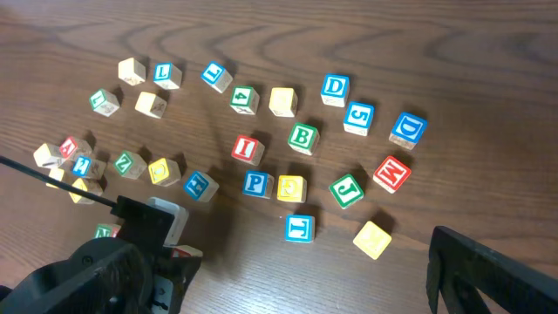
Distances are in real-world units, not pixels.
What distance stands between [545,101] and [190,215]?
0.46 m

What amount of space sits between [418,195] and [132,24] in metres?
0.57

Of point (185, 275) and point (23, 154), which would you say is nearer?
point (185, 275)

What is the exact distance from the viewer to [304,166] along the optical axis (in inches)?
14.84

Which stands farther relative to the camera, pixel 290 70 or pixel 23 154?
pixel 23 154

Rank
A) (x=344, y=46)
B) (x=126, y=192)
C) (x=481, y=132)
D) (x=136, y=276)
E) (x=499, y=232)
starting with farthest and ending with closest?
(x=126, y=192) → (x=344, y=46) → (x=481, y=132) → (x=499, y=232) → (x=136, y=276)

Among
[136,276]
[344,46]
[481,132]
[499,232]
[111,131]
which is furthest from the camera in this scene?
[111,131]

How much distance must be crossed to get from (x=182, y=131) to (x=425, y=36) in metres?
0.37

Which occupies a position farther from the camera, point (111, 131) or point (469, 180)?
point (111, 131)

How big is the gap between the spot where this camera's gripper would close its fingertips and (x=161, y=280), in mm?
231

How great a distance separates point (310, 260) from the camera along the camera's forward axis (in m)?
0.35

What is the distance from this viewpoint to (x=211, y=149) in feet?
1.39

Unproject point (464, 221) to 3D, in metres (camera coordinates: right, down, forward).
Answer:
(0.208, 0.073, 0.311)

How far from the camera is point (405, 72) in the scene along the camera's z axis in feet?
1.21

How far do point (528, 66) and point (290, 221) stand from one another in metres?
0.33

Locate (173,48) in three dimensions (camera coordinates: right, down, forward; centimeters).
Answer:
(-18.0, -18.8, 49.1)

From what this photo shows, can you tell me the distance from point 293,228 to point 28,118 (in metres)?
0.58

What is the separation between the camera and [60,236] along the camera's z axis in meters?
0.47

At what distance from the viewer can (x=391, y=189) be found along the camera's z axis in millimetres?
317

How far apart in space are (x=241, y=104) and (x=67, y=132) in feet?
1.19

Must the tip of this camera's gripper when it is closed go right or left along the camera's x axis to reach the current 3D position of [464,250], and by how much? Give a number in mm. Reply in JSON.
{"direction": "right", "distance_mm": 51}

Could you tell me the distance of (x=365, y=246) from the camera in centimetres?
30.7

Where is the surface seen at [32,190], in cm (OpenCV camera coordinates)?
(-44.2, 6.3, 50.8)

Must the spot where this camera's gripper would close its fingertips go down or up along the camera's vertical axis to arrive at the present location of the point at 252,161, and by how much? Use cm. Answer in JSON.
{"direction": "up", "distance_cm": 2.7}

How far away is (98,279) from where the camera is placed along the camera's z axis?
0.242ft

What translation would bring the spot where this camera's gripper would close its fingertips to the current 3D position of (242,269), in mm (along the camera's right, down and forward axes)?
(-44, 114, 273)

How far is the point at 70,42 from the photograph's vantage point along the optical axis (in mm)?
575
